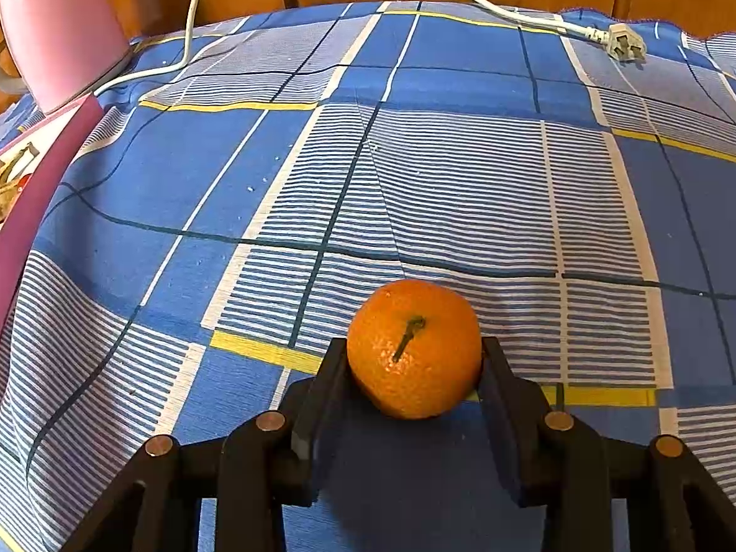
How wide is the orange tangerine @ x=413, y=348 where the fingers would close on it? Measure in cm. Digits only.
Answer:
3.8
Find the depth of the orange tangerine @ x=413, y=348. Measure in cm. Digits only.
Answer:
9.6
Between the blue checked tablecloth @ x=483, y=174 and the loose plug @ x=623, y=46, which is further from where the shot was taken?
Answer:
loose plug
